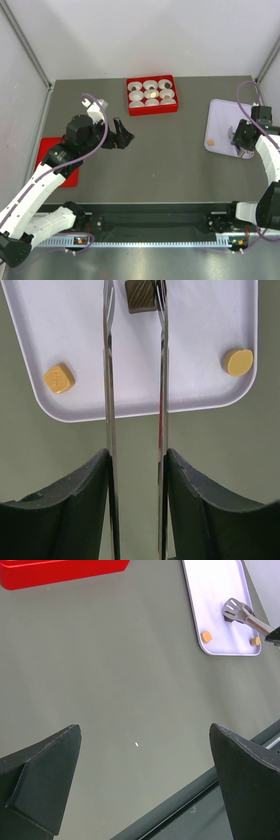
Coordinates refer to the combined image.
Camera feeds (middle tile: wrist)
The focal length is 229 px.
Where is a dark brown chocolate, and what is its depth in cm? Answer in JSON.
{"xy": [140, 297], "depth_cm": 19.2}
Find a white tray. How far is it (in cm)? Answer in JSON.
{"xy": [202, 339], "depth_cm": 21.3}
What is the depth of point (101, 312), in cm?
21.7
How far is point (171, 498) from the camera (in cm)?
11.5
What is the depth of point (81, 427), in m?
0.26
